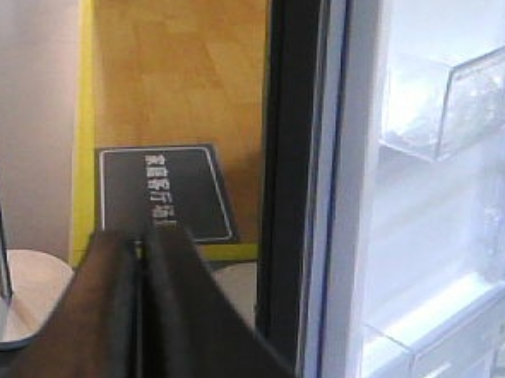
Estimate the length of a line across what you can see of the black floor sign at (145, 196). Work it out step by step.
True size ≈ 28.9 cm
Edge pixels: (98, 198), (224, 193)
Size in pixels = √((224 - 98)² + (198 - 193)²) = 126 px
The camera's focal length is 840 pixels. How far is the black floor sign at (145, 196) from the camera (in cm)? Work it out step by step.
Depth = focal length · true size / size in pixels = 840 · 28.9 / 126 = 192.7 cm
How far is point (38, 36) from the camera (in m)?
2.920
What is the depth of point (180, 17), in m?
3.064
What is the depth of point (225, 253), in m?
1.716
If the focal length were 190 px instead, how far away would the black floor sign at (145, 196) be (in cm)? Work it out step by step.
Depth = focal length · true size / size in pixels = 190 · 28.9 / 126 = 43.6 cm
